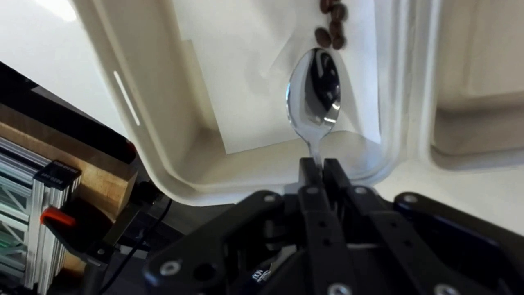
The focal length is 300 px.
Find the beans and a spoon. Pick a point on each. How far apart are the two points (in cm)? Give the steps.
Beans: pixel (337, 28), depth ≈ 17.7 cm
Spoon: pixel (315, 100), depth ≈ 17.6 cm
Gap in the image plane ≈ 4.5 cm
Depth gap = 17.7 - 17.6 = 0.1 cm
Total distance = √(gap in the image plane² + depth gap²) = √(4.5² + 0.1²) = 4.5 cm
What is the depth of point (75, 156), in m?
0.39
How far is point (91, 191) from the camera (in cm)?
41.2
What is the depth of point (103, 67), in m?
0.16
